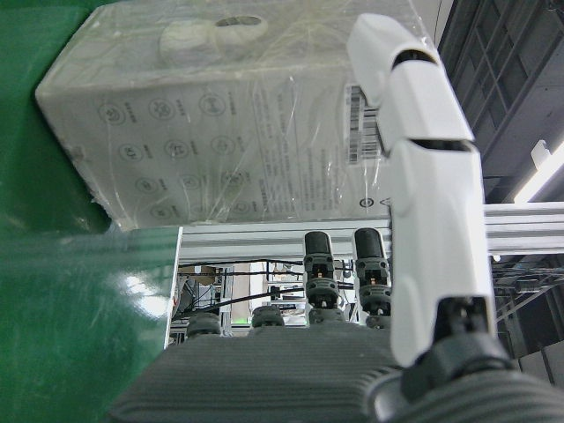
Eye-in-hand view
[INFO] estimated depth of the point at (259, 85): 16 cm
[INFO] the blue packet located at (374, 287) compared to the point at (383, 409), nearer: no blue packet visible
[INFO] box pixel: (230, 114)
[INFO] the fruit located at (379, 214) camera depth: fruit not visible
